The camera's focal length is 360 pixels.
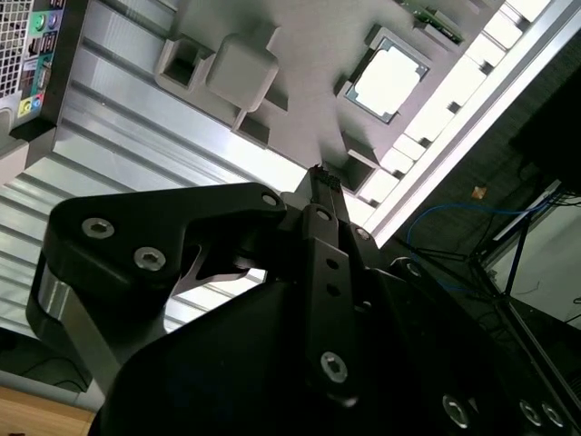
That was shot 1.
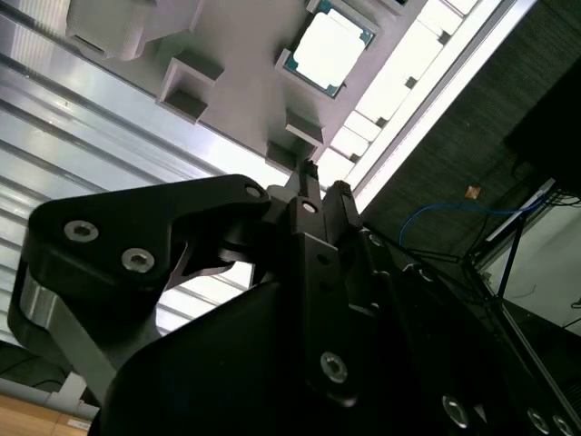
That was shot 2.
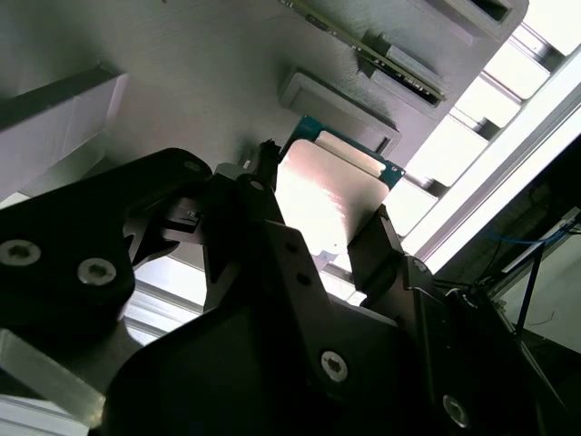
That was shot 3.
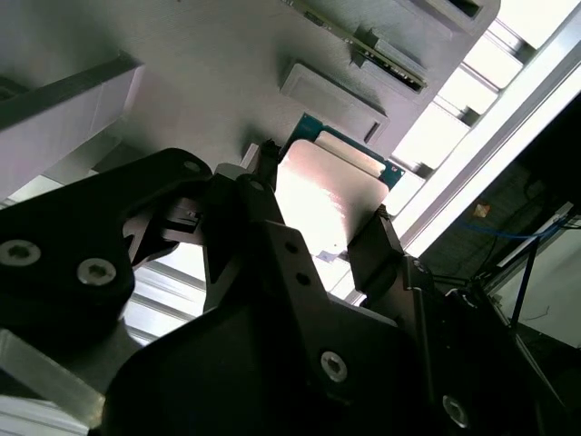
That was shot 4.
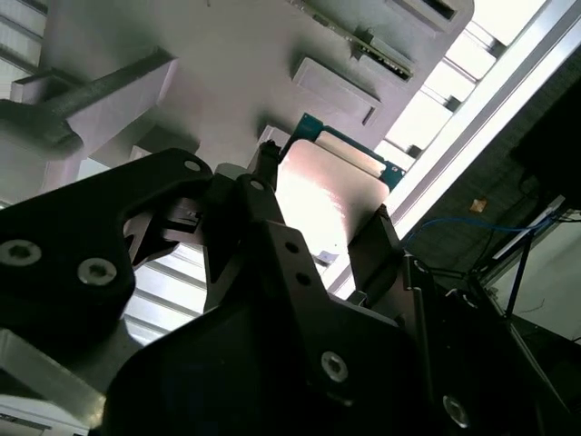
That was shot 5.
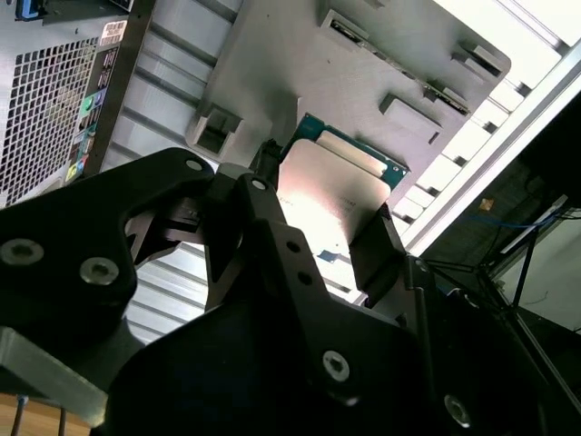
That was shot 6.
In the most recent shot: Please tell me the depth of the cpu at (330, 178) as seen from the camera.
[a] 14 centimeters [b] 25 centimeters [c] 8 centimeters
a
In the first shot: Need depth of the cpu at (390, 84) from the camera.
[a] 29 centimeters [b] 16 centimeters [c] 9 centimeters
a
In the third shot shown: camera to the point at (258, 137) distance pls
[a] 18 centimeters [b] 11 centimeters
a
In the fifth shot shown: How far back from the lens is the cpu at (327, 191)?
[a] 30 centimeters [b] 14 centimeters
b
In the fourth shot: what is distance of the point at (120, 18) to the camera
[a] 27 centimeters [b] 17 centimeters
b
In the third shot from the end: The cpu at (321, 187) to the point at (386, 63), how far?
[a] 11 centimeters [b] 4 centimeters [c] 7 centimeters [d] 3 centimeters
c
